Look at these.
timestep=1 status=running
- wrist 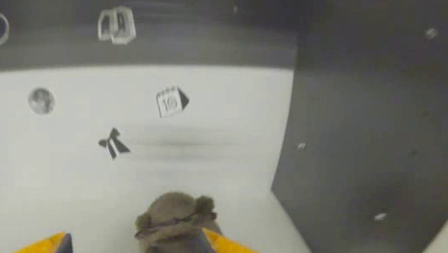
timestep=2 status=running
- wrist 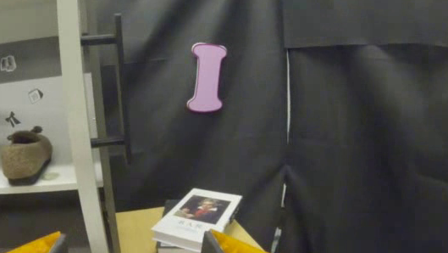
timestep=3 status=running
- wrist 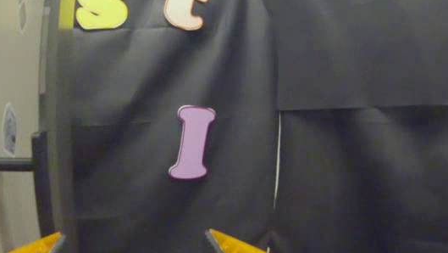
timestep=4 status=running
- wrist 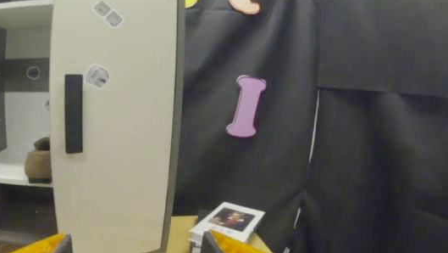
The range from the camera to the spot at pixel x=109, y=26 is 43.4cm.
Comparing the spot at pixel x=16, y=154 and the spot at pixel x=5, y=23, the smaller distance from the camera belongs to the spot at pixel x=5, y=23.
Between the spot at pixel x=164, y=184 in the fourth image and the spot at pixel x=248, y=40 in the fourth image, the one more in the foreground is the spot at pixel x=164, y=184 in the fourth image.
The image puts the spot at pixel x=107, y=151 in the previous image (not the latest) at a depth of 84.2cm.
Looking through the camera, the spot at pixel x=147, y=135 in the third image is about 91.2cm away.
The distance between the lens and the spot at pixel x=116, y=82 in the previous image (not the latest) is 86.1cm.
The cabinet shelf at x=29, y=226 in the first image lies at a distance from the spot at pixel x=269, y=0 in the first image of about 45.9cm.
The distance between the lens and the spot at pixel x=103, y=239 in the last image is 49.4cm.
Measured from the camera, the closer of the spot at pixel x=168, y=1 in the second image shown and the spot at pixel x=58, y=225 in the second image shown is the spot at pixel x=58, y=225 in the second image shown.
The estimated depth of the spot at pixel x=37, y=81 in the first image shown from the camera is 28.1cm.
